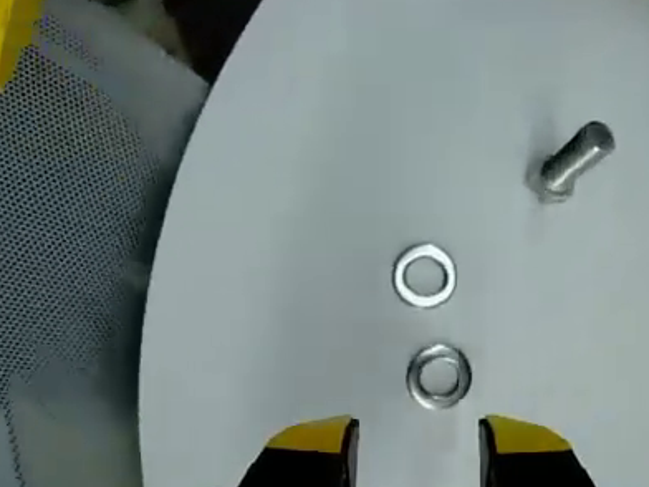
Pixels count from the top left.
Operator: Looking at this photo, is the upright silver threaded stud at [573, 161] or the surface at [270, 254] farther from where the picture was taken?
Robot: It would be the surface at [270, 254].
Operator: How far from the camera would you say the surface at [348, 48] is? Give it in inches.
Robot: Roughly 9.2 in from the viewpoint.
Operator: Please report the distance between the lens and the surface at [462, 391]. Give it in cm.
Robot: Its depth is about 17.2 cm.
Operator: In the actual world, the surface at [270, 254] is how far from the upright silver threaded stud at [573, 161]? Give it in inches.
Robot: It's about 7.0 in.
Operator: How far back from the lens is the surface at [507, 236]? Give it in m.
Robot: It's about 0.186 m away.
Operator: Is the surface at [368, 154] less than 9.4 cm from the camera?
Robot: no
